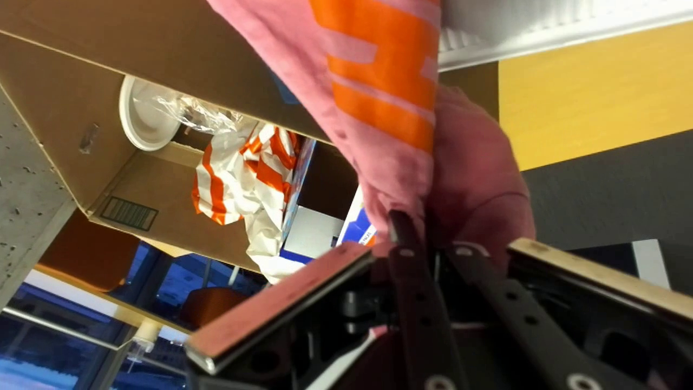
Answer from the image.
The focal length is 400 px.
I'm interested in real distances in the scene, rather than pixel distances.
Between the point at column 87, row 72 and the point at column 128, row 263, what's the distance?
1.95 m
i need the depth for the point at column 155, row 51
0.33 m
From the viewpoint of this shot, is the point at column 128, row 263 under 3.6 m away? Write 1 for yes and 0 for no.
1
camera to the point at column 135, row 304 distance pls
3.03 m
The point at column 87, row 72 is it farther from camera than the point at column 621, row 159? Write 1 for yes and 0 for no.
0
